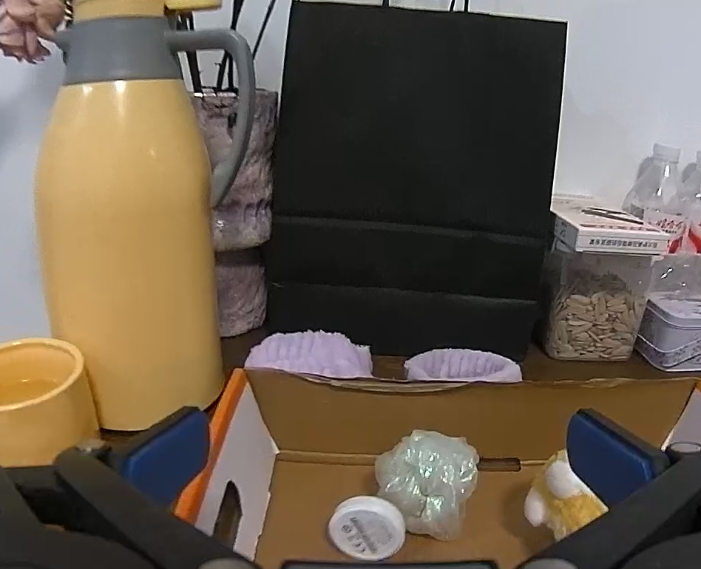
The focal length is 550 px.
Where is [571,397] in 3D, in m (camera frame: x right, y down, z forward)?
(0.148, 0.077, 0.344)

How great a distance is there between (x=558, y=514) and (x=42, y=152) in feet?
1.301

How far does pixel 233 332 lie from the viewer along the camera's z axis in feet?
1.778

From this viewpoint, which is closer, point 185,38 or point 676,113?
point 185,38

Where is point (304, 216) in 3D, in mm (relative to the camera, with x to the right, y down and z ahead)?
(-43, -63, 505)

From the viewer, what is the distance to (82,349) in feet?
1.168

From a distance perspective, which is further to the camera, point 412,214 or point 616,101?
point 616,101

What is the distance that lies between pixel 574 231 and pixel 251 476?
0.327 meters

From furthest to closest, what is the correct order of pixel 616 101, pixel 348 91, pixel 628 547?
pixel 616 101 → pixel 348 91 → pixel 628 547

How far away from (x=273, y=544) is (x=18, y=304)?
581mm

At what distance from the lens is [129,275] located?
350mm

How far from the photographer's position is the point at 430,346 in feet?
1.728

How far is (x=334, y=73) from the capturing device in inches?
18.25

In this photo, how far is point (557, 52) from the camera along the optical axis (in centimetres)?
42.6

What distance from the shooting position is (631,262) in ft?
1.544

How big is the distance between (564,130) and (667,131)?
134 millimetres

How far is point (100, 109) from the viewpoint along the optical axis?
12.80 inches
